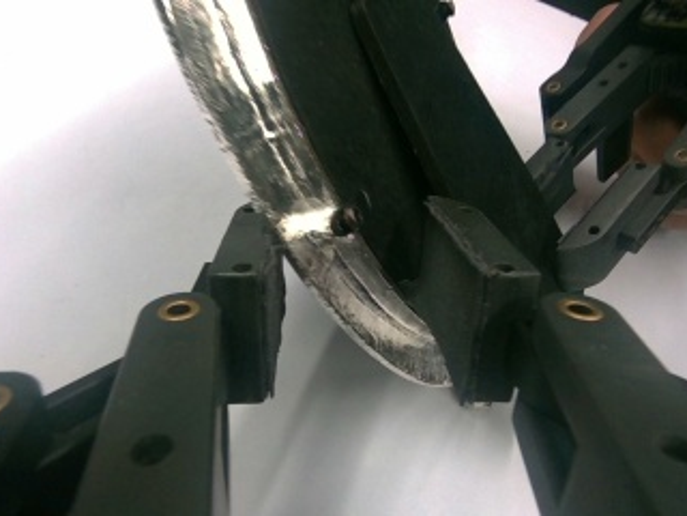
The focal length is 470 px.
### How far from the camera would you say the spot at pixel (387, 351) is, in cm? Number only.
9.9

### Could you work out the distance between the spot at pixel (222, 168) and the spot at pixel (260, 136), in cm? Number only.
11.7

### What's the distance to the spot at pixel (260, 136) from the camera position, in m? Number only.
0.080

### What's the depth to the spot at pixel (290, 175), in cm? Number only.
8.4

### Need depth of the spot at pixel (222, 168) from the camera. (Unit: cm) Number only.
19.0

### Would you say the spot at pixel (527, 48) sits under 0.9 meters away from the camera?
yes

